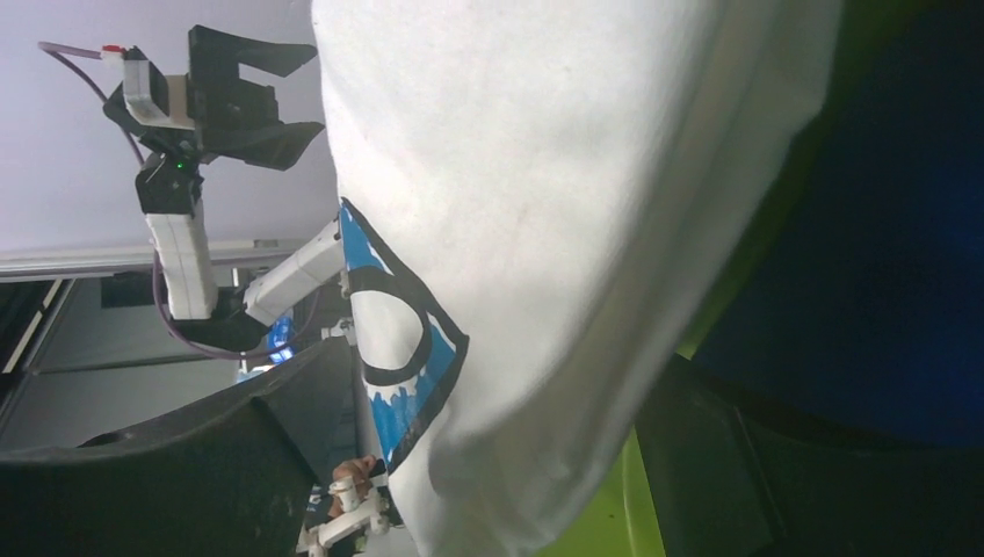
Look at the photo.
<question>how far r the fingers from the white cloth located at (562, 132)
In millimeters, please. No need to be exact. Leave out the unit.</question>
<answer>80</answer>
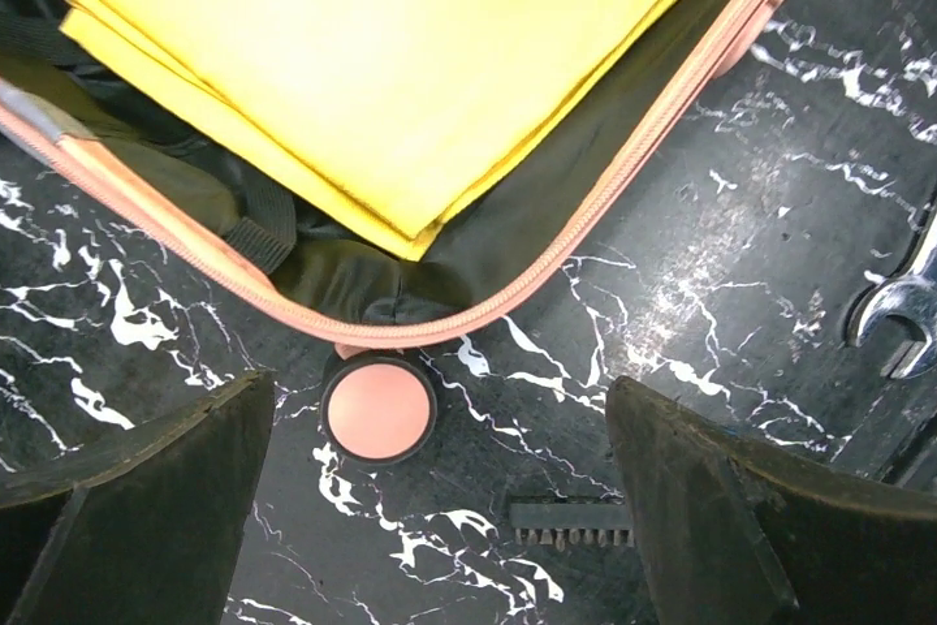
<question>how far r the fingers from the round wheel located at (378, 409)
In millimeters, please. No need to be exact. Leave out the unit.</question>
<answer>115</answer>
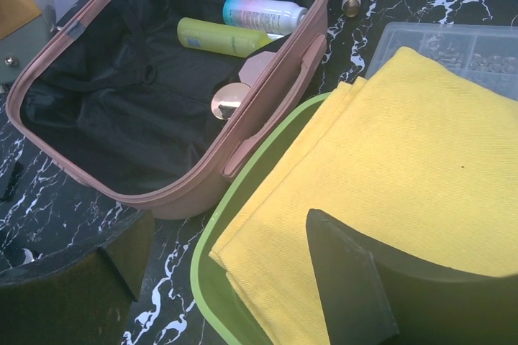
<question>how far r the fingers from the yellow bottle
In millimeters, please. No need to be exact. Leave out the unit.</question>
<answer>395</answer>
